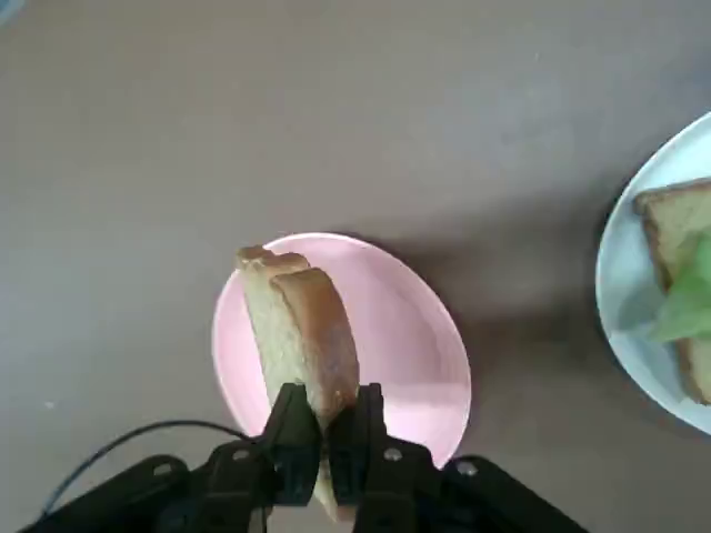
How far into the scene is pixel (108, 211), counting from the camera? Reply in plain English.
The camera is 15.3 in from pixel (108, 211).

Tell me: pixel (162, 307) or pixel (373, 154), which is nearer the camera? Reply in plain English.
Pixel (373, 154) sits closer.

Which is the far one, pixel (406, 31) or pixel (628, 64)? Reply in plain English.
I'd go with pixel (406, 31).

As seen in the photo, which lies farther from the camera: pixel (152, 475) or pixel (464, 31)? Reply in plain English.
Pixel (464, 31), I'd say.

